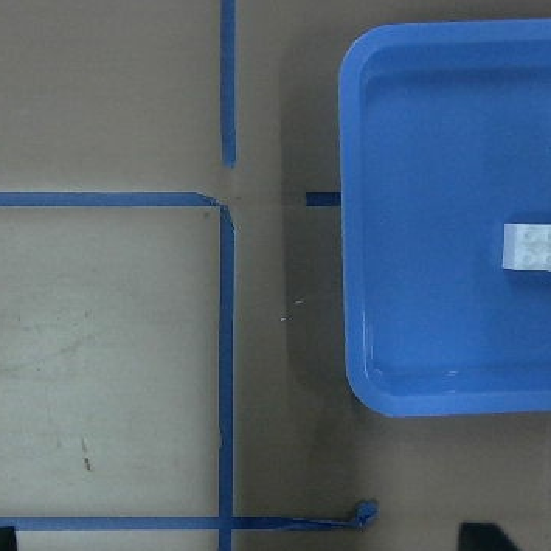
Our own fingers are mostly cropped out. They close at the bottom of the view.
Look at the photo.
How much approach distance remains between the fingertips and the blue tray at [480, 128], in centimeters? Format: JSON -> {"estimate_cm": 37.2}
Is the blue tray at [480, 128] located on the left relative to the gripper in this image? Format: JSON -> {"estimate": false}
